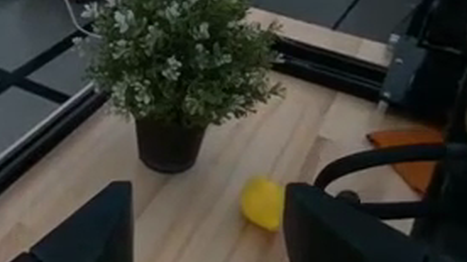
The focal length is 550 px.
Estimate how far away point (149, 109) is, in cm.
48.6
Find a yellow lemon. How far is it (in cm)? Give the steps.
Location: (261, 201)
Edge pixels: (262, 176), (262, 229)
Size in pixels = 229 - 176 = 53 px
Physical size ≈ 5.2 cm
Distance from the camera = focal length · physical size / size in pixels = 550 · 5.2 / 53 = 54.0 cm
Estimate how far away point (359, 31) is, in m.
3.036
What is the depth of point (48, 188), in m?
0.563
